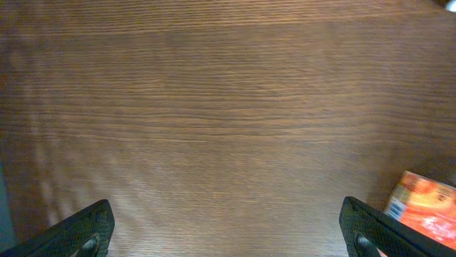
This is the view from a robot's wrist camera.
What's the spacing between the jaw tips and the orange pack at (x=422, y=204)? 18.6 cm
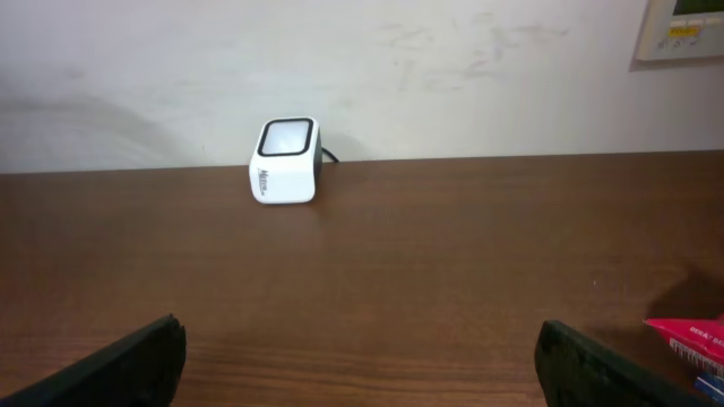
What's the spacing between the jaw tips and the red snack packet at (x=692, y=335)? 24.9 cm
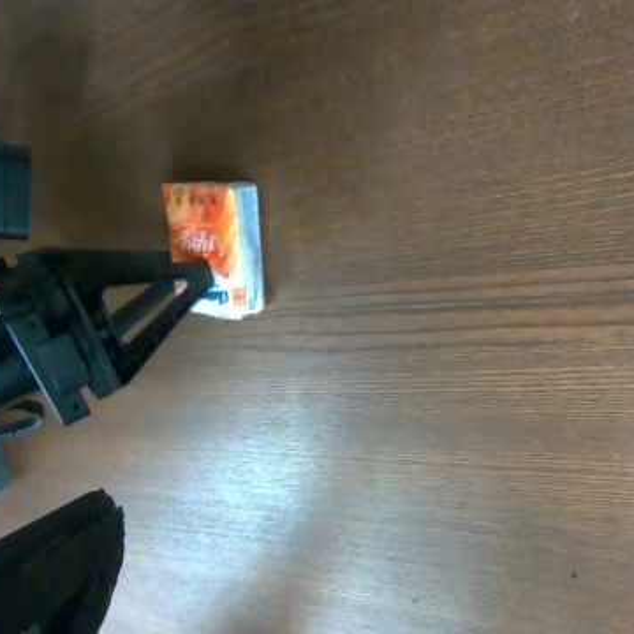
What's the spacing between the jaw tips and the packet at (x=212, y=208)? 26.5 cm
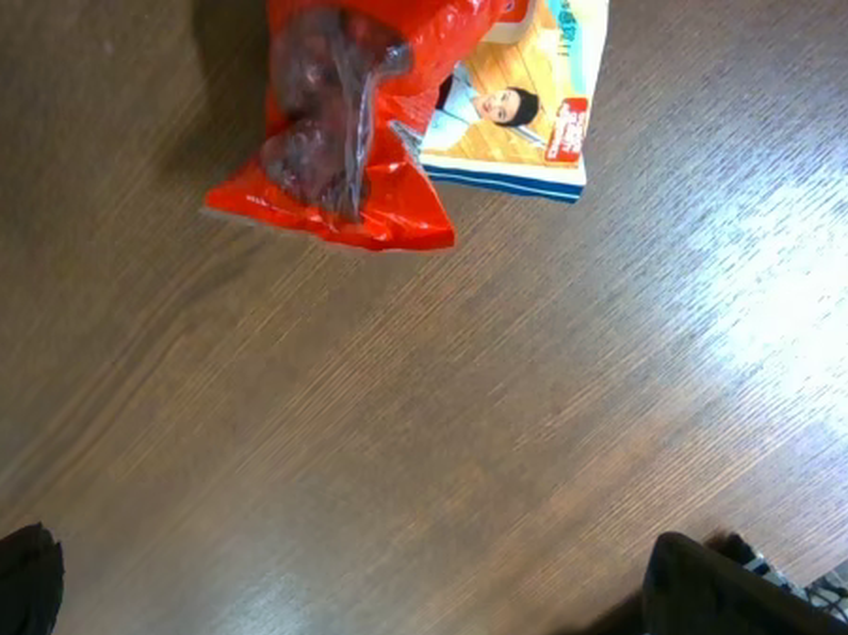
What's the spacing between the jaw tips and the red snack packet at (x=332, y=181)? 16.9 cm
